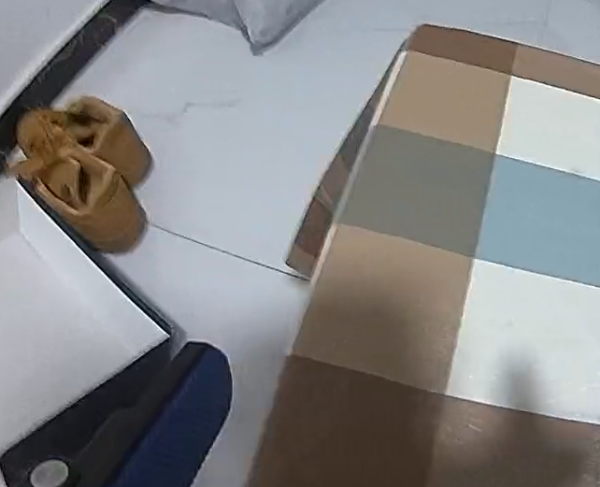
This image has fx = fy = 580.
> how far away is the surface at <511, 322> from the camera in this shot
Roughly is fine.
That's 22 centimeters.
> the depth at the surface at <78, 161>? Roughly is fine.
Estimated at 71 centimeters.
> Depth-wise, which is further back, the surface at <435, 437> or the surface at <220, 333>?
The surface at <220, 333> is further.
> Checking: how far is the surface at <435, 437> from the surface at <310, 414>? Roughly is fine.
About 5 centimeters.
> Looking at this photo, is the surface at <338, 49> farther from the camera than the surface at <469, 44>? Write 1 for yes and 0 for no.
1
